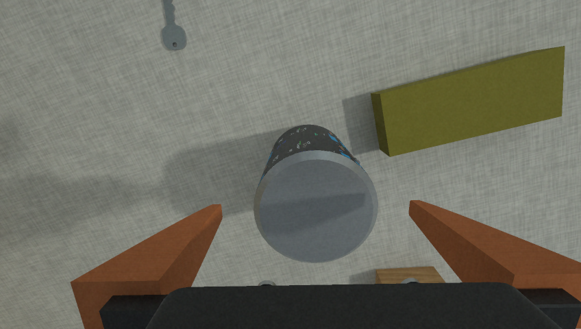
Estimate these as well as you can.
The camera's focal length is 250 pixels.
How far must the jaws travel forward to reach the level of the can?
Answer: That'd be 2.0 cm.
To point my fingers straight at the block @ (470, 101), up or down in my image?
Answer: That's a move up.
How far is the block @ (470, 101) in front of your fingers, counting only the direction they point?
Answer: Close to 9.9 cm.
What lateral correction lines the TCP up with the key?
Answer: About 11.4 cm to the left, I think.
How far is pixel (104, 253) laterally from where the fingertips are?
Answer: For pixel (104, 253): 22.5 cm to the left.
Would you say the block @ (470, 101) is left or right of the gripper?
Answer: Looks like right.
